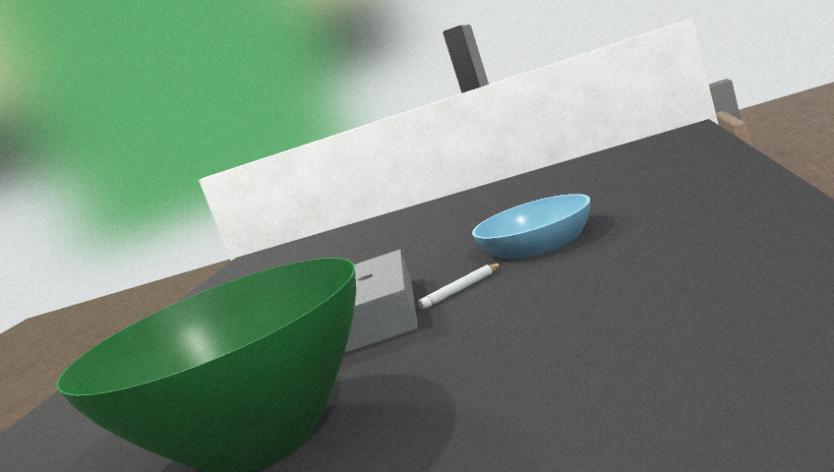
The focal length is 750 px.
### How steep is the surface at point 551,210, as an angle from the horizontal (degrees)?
61

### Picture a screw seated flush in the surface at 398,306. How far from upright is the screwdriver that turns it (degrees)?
90

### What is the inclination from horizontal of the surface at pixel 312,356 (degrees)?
61

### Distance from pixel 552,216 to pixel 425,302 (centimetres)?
23.2

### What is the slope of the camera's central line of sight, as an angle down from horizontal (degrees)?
12

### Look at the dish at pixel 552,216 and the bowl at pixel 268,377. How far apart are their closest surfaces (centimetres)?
24.1

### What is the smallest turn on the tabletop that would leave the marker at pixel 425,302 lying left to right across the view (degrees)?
32

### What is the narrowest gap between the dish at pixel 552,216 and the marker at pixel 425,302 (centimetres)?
1.6

